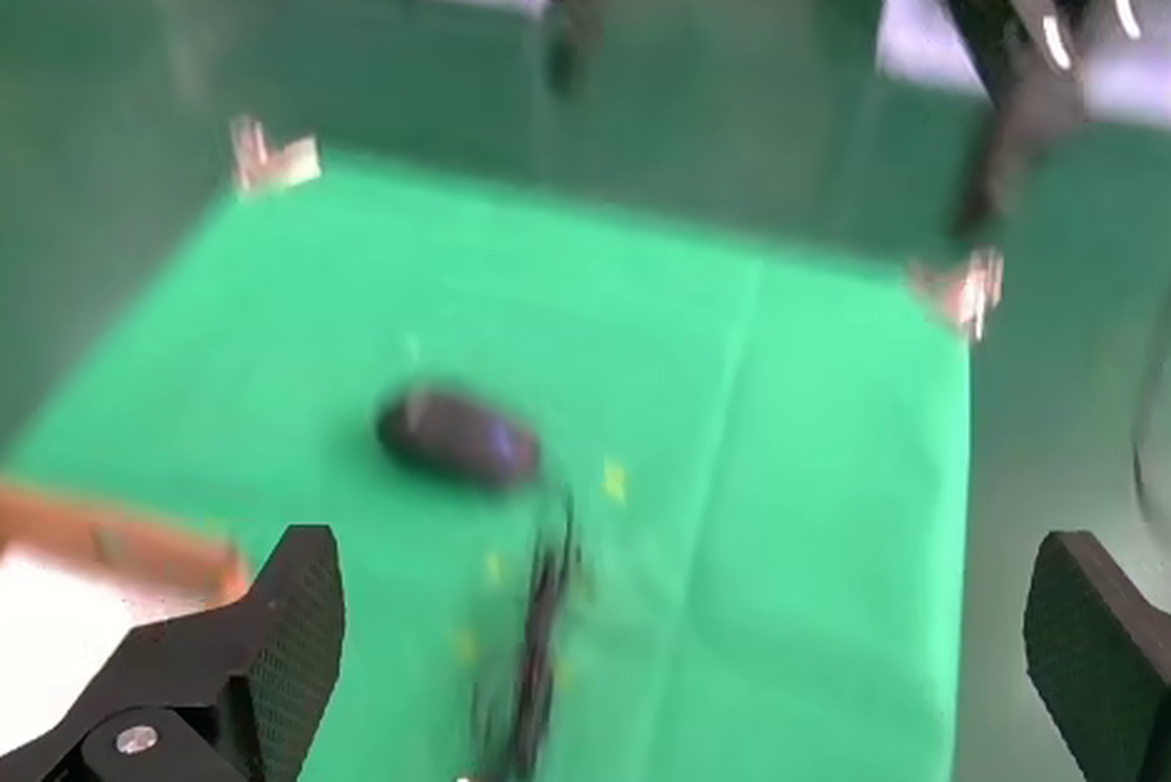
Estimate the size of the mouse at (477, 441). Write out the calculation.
Physical size ≈ 10.0 cm
Endpoints: (379, 412), (540, 460)
Apparent size = √((540 - 379)² + (460 - 412)²) = 168 px
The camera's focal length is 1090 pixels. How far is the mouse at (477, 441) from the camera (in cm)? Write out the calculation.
Distance from the camera = focal length · physical size / apparent size = 1090 · 10.0 / 168 = 64.9 cm
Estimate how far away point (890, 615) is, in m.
0.60
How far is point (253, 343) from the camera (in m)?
0.71
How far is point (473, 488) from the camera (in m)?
0.64
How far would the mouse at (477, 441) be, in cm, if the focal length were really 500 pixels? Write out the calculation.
Distance from the camera = focal length · physical size / apparent size = 500 · 10.0 / 168 = 29.8 cm
